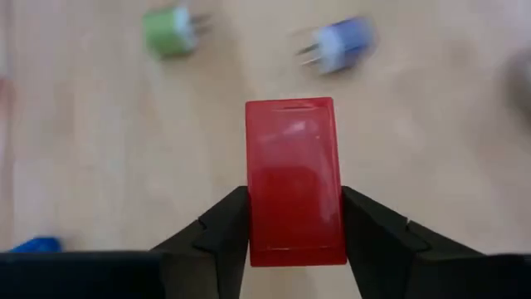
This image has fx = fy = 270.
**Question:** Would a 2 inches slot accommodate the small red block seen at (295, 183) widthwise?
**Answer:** Yes

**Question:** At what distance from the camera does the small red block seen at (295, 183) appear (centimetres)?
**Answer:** 9.9 centimetres

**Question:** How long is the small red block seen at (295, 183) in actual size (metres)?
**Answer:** 0.063 metres

